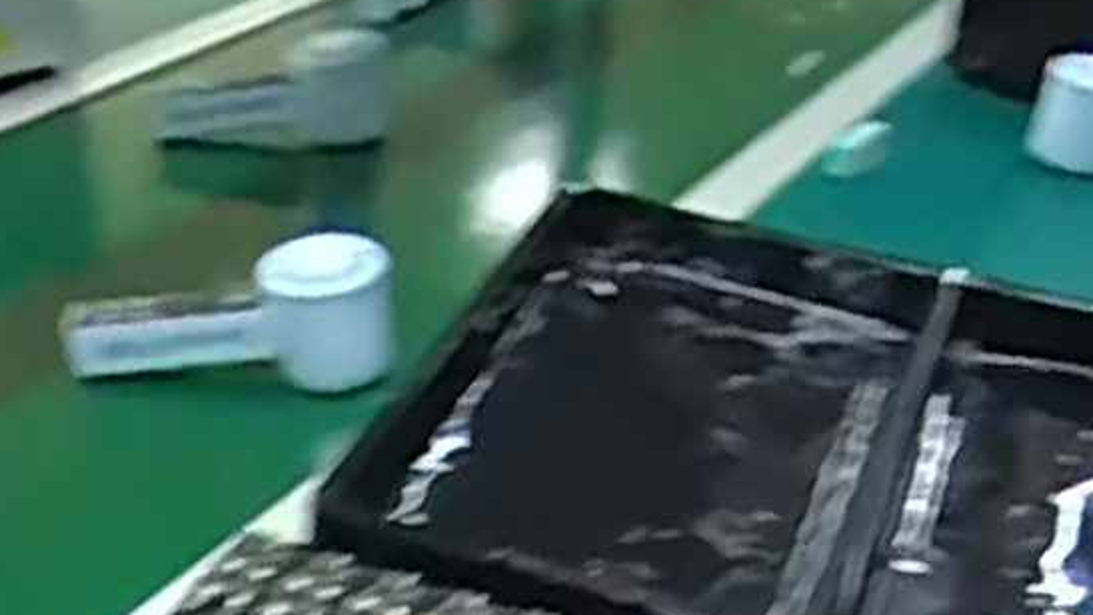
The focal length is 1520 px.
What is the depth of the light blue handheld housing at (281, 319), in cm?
74.6
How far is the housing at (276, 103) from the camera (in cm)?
103.0
